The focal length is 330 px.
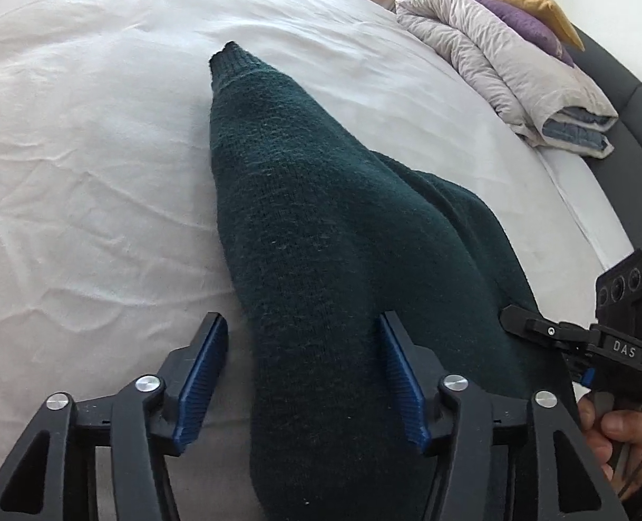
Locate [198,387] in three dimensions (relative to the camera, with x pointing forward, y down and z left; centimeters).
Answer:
(8.2, 3.6, 3.3)

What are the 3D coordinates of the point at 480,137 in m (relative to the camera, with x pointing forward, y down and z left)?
(0.442, -0.186, -0.253)

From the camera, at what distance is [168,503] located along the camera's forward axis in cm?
4.4

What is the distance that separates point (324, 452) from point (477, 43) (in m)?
1.24

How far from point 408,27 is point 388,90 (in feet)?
3.50

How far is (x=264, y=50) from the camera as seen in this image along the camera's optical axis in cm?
22.4

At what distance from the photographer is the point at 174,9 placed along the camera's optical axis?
0.20 m

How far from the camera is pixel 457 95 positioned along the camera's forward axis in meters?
0.56

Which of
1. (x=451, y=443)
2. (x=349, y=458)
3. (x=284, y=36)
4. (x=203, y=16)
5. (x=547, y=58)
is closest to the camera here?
(x=451, y=443)

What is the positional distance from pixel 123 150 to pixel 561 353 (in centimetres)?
29.8

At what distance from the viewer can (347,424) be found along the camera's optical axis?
89 millimetres

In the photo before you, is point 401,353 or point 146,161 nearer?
point 401,353

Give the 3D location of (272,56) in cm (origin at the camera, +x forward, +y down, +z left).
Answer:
(22.3, -16.2, 3.7)

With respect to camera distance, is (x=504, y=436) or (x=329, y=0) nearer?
(x=504, y=436)

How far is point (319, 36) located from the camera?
0.32 m

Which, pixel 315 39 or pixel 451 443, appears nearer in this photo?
pixel 451 443

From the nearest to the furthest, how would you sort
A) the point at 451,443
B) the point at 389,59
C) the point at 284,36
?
the point at 451,443 → the point at 284,36 → the point at 389,59

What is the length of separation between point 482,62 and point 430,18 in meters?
0.33

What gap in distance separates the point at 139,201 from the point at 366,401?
0.11 metres

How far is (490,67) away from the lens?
33.55 inches

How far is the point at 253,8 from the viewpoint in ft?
0.94

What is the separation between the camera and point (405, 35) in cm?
77.3

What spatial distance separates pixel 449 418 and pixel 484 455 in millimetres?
18
